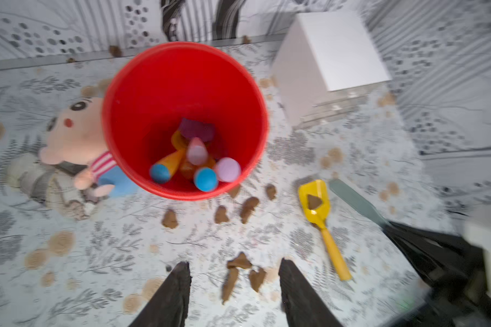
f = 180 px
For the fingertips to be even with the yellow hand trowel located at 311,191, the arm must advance 11.7 in.
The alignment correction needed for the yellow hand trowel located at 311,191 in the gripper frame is 7.4 in to the right and 6.3 in down.
